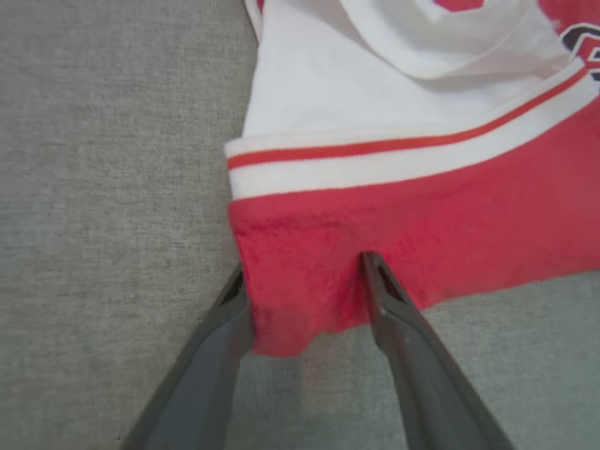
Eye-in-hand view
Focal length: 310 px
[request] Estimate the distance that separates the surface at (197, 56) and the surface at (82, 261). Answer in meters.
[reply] 0.086
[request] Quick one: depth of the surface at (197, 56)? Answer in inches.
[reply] 4.9
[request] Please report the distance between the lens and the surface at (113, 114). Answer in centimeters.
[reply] 11.1
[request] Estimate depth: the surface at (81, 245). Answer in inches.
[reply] 3.9
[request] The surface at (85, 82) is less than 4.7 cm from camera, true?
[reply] Nope.
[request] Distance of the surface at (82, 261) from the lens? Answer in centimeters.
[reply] 9.8
